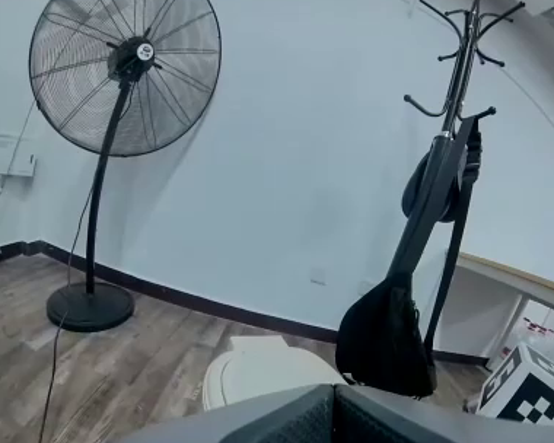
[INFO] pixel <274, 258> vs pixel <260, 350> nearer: pixel <260, 350>
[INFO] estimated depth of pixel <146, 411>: 18.8 in
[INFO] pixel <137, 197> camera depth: 45.2 in
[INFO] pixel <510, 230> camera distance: 40.8 in
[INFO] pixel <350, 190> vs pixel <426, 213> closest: pixel <426, 213>
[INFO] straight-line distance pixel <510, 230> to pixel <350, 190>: 49.7 in
